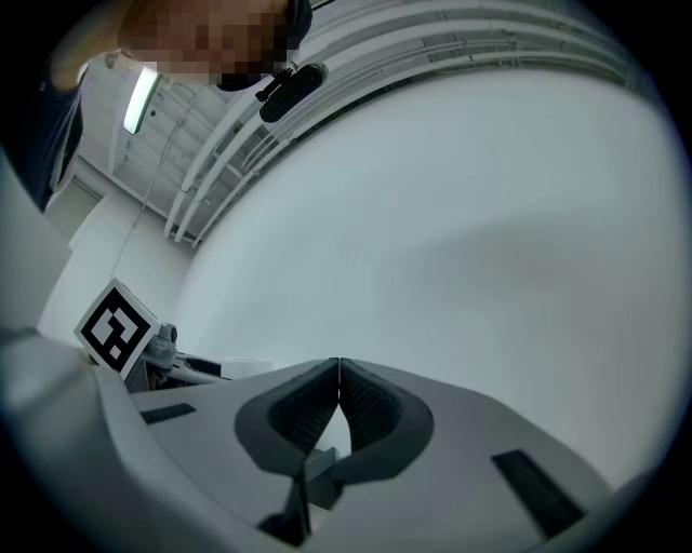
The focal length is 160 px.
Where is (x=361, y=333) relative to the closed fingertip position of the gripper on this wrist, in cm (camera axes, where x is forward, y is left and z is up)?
(8.1, -2.4, -1.5)

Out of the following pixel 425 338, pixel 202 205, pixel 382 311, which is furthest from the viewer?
pixel 202 205

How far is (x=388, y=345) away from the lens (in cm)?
16.4

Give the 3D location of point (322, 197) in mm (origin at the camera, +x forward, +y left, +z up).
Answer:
(397, 63, 206)

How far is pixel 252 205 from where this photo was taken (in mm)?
811

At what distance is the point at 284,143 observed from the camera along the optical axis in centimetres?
90.8

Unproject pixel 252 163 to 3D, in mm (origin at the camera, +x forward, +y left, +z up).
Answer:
(1089, 786, 941)

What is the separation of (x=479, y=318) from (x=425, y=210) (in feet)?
0.534

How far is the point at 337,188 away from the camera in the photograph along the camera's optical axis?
0.375 m

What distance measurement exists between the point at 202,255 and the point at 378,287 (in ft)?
5.445

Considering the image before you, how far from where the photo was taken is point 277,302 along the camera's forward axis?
0.983ft

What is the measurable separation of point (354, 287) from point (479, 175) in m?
0.263

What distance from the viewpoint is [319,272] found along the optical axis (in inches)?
10.75

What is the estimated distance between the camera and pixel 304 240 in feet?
1.134

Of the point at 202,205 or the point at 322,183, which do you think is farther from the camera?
the point at 202,205

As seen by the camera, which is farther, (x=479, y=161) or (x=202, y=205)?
(x=202, y=205)

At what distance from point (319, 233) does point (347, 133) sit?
612mm

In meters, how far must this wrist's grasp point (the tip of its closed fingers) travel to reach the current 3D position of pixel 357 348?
0.083

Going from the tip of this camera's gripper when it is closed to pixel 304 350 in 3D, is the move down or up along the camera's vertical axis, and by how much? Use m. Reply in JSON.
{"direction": "down", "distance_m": 0.054}

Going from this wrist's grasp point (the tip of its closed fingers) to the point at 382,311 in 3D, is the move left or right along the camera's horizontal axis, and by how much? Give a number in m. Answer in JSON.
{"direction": "right", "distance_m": 0.048}

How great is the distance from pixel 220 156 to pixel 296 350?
1.549 m

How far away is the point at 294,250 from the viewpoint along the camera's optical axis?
34.9 cm

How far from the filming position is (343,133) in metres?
0.621

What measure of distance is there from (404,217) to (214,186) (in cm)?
189.9

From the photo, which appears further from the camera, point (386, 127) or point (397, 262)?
point (386, 127)

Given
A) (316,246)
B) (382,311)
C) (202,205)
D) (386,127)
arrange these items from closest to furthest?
1. (382,311)
2. (316,246)
3. (386,127)
4. (202,205)

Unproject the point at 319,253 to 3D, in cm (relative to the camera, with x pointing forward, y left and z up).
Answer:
(29.6, 5.0, 4.3)
